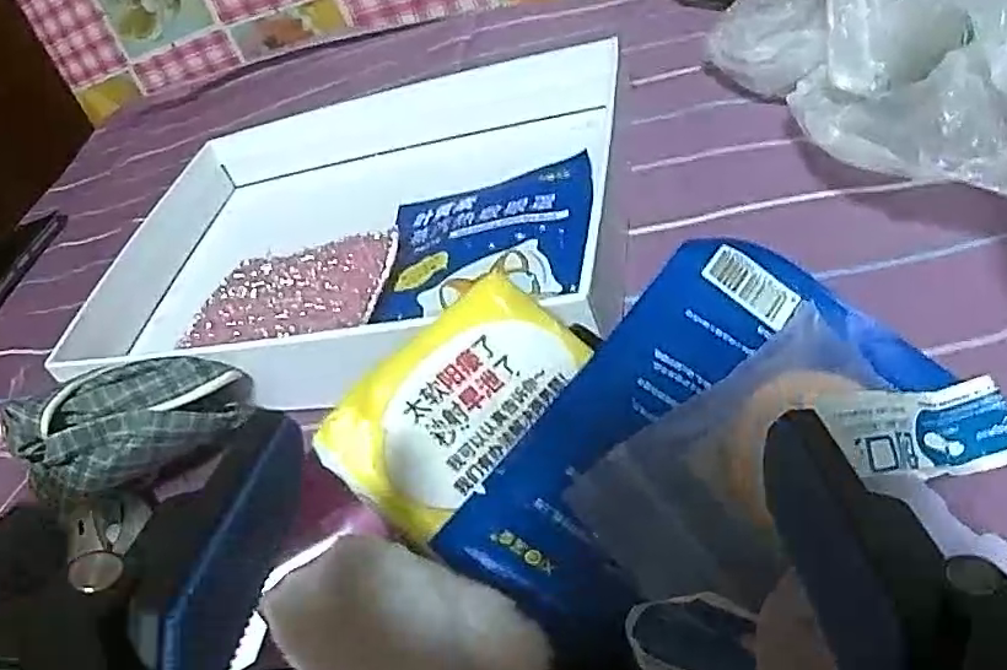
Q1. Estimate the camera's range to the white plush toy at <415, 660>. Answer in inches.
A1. About 5.1 in

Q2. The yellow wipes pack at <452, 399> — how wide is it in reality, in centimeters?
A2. About 3.7 cm

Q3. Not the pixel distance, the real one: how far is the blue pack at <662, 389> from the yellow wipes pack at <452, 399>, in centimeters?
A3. About 5.4 cm

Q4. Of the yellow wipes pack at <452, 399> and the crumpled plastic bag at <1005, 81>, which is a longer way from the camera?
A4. The crumpled plastic bag

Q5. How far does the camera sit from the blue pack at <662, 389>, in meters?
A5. About 0.188 m

